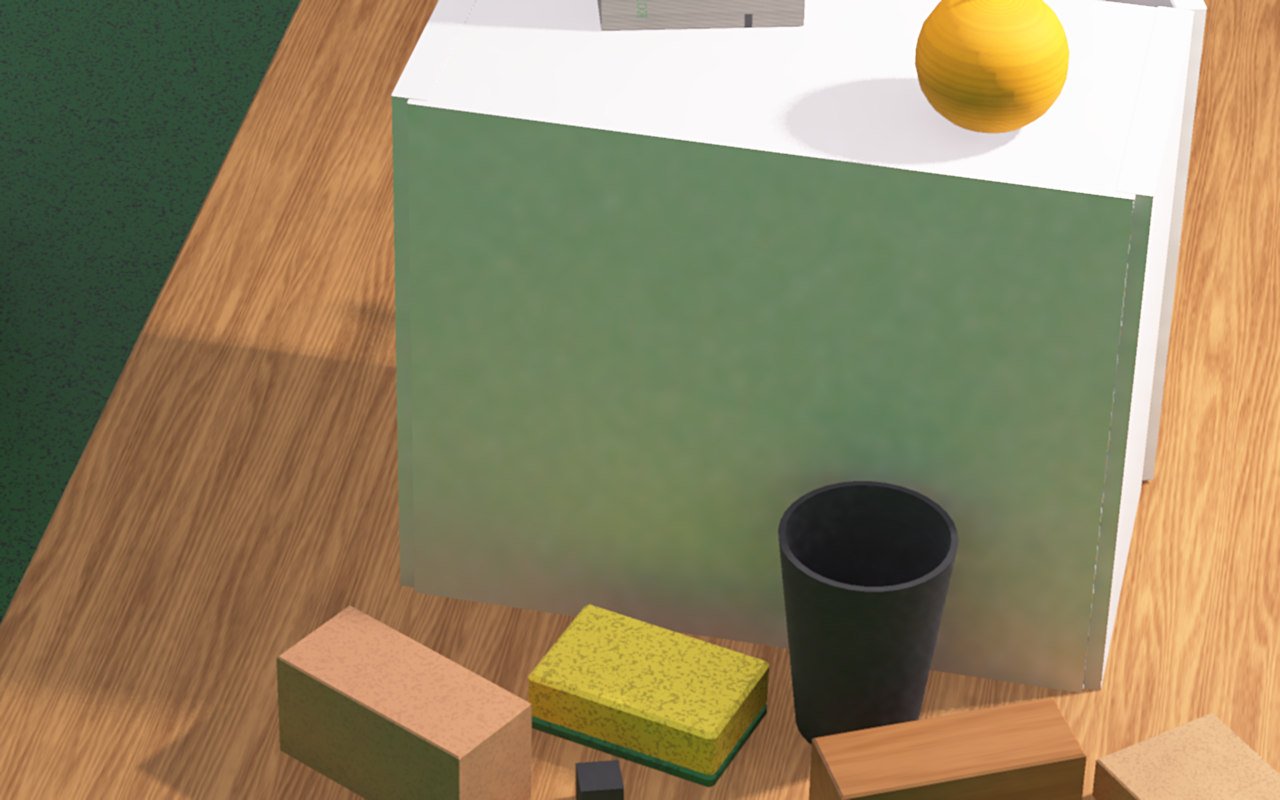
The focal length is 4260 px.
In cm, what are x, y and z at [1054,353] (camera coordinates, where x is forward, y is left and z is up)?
(178.6, -17.4, 2.0)

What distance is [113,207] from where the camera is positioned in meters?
3.778

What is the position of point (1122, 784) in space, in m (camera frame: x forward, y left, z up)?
(1.806, -0.205, -0.163)

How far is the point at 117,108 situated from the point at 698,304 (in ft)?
7.129

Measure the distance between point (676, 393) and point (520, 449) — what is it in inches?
3.19

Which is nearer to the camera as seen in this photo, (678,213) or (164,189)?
(678,213)

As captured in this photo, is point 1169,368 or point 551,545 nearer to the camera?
point 551,545

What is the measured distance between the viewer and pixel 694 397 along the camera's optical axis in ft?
6.034

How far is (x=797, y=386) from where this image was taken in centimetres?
182.4

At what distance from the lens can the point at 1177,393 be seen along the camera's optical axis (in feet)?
6.803

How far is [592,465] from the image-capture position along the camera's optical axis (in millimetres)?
1872

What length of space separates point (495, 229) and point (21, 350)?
1847 mm

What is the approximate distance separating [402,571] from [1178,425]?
0.391 m

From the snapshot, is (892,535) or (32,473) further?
(32,473)

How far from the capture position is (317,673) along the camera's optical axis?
1805 mm

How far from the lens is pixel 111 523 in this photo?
1.973 meters

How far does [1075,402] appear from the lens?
179.8cm
